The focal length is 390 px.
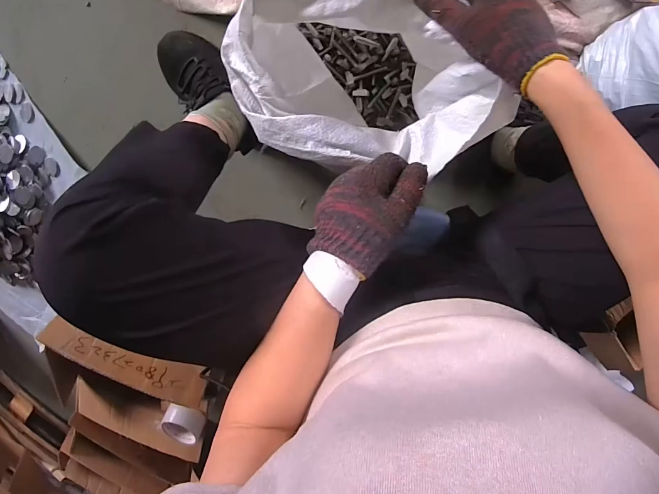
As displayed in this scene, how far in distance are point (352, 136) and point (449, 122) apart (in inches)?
4.12

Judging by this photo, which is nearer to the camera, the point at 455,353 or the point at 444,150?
the point at 455,353

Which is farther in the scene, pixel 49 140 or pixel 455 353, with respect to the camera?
pixel 49 140

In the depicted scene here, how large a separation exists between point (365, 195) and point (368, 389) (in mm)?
156

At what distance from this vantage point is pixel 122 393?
0.740 meters

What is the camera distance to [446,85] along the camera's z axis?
34.6 cm

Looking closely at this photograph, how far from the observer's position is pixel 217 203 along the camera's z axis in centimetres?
69.2

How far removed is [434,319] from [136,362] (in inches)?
21.77

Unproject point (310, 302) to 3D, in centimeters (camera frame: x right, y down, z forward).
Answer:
(-1.6, 4.7, 32.4)

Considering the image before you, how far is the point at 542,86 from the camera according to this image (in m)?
0.222

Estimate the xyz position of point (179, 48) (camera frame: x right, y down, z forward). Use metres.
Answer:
(-0.232, -0.288, 0.489)

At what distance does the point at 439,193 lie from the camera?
66.7 centimetres

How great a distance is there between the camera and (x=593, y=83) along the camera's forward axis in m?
0.498

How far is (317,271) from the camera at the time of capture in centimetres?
32.6

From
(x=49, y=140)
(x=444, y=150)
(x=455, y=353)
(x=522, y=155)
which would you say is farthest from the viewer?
(x=49, y=140)

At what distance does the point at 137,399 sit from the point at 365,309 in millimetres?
672

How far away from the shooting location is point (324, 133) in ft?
1.173

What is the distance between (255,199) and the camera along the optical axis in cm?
67.8

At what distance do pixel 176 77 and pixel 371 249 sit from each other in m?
0.414

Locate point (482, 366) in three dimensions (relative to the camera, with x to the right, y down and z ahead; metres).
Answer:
(0.114, 0.094, 0.269)

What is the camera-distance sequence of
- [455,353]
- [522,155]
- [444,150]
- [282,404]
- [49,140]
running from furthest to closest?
[49,140] > [522,155] > [444,150] > [282,404] > [455,353]

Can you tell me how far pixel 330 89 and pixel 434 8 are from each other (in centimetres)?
24.7
